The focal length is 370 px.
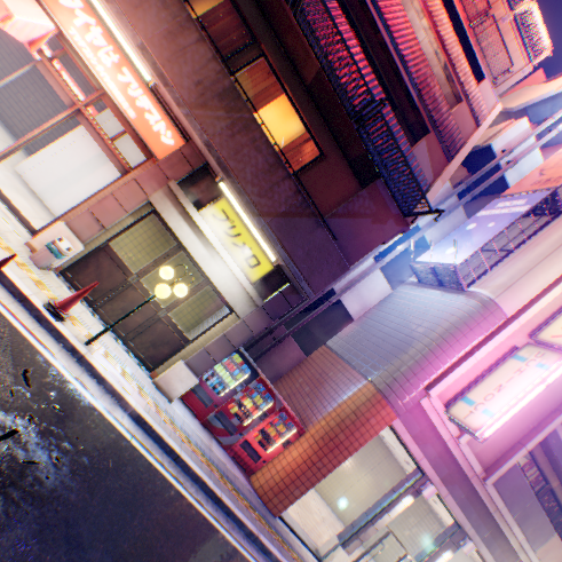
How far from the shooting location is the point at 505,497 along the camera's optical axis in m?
11.3

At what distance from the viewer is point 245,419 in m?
10.2

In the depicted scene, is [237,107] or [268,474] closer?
[237,107]

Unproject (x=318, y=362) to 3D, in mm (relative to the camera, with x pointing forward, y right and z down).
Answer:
(13860, 1479, 3168)

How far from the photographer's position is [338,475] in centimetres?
1849

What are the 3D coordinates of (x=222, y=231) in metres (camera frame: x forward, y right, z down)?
(8.93, -1.36, -1.14)

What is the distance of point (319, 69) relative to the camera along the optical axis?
8.38 m

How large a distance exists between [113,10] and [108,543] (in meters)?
8.73

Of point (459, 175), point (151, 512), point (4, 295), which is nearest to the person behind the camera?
point (151, 512)

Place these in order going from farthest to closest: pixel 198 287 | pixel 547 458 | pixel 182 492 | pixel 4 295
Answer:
1. pixel 547 458
2. pixel 198 287
3. pixel 182 492
4. pixel 4 295

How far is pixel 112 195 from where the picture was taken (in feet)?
27.6

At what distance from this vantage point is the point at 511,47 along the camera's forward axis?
1684cm

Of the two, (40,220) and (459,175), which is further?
(459,175)

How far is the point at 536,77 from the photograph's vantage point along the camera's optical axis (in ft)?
87.1

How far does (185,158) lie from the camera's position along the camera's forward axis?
28.4 ft

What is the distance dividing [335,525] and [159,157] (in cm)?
1735

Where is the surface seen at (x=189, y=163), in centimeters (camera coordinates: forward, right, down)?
(869, -205, -263)

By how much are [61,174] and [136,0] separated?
5.77 metres

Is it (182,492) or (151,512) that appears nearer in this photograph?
(151,512)

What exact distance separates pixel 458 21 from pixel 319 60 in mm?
11208

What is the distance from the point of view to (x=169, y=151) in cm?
865

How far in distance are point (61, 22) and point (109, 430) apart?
26.4ft

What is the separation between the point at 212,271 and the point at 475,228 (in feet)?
33.1
